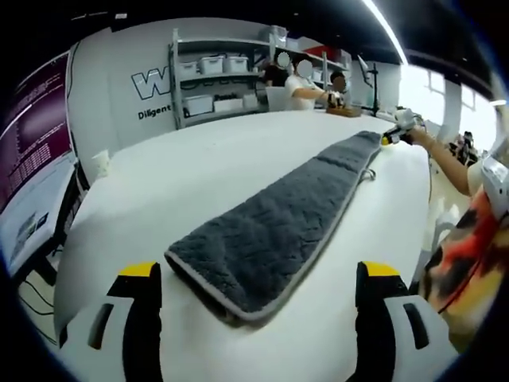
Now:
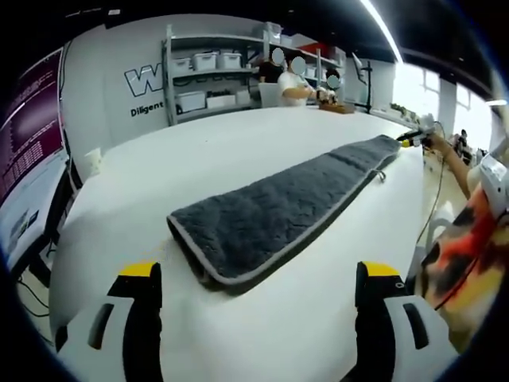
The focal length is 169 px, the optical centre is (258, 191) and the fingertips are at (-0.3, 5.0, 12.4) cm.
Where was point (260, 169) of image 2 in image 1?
[262, 175]
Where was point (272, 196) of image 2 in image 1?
[274, 211]
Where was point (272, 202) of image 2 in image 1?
[276, 218]
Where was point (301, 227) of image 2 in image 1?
[314, 242]
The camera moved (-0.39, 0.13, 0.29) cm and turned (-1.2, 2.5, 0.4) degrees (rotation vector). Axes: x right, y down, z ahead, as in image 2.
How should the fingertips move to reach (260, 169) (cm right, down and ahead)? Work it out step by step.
In image 1: (262, 175)
Lens distortion: small
With the camera's turn undone = (262, 175) rotated by (1.2, -2.5, -0.4) degrees = (255, 171)
Disparity in x = 255 - 260 = -5 px, too small to triangulate
Depth by eye ≈ 33.5 cm
Right of the camera = (x - centre x) * depth / focal length = (260 - 258) * 33.5 / 169 = 0.4 cm
Down from the camera = (y - centre y) * depth / focal length = (169 - 191) * 33.5 / 169 = -4.4 cm
From the fingertips = (right, down, depth) - fingertips = (0.4, -4.4, 33.5) - (-0.3, 5.0, 12.4) = (0.7, -9.4, 21.1) cm
Between the fingers? no
